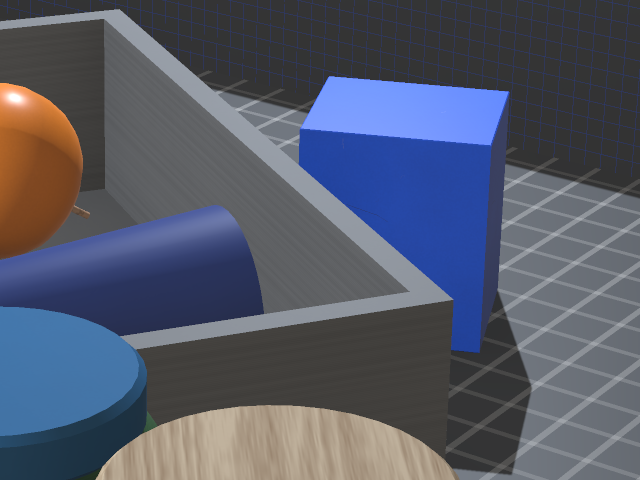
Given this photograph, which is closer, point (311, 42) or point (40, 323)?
point (40, 323)

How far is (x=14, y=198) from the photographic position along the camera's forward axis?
34.01 inches

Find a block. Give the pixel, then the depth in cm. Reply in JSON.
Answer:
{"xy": [420, 180], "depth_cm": 86.9}

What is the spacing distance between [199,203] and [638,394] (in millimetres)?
175

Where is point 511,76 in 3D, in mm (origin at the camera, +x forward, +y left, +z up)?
(1214, -92, 79)

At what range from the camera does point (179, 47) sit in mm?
1325

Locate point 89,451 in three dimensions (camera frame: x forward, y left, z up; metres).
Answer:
(0.587, 0.054, -0.049)

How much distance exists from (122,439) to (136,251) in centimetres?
21.1

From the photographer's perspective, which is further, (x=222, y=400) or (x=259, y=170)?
(x=259, y=170)

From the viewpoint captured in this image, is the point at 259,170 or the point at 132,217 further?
the point at 132,217

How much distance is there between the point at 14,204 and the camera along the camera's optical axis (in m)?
0.865

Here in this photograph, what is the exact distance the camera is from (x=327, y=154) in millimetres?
871

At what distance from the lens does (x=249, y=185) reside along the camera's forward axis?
86.6 centimetres

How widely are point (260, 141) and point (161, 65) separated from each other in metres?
0.087

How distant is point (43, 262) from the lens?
79.8cm

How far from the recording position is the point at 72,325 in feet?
2.077

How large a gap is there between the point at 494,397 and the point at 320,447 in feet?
1.020

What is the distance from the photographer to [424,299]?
0.748 m
